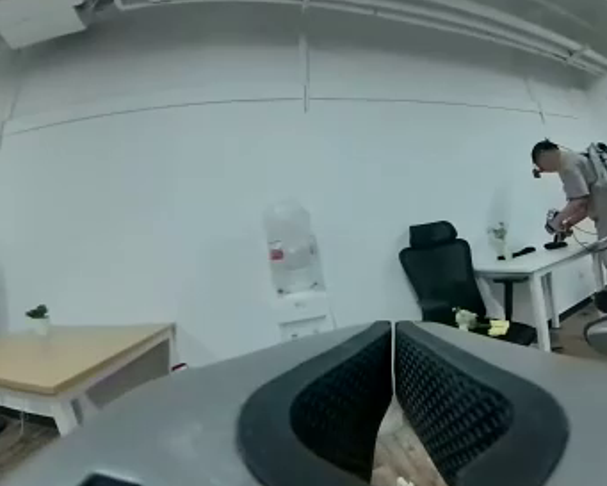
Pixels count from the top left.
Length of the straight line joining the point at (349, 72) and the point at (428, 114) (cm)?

71

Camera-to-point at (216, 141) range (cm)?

169

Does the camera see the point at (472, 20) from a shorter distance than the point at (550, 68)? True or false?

True.

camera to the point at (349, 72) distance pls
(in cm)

177

